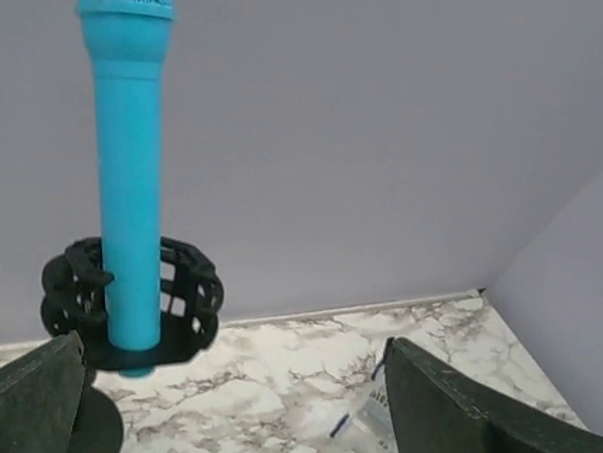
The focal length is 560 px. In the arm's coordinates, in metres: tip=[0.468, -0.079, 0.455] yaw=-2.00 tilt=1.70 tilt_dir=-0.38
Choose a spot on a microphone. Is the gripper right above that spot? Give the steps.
Microphone: pixel (125, 9)
Where the gripper would land: below the picture
Offset right in the picture ~ -0.064 m
Offset up in the picture ~ 0.180 m
Picture right, in the arm's axes = (cos(yaw), sin(yaw)) = (cos(-2.00), sin(-2.00)) = (-0.416, -0.909)
Picture up, in the arm's axes = (-sin(yaw), cos(yaw)) = (0.909, -0.416)
Move = offset right * picture right + offset up * picture up = -0.064 * (-0.416, -0.909) + 0.180 * (0.909, -0.416) = (0.190, -0.017) m
New position = tip + move = (0.468, -0.079) + (0.190, -0.017) = (0.658, -0.096) m
Length of the move = sqrt(0.190**2 + (-0.017)**2) = 0.191 m
Lined up (within 0.02 m)? 0.191 >= 0.02, so no
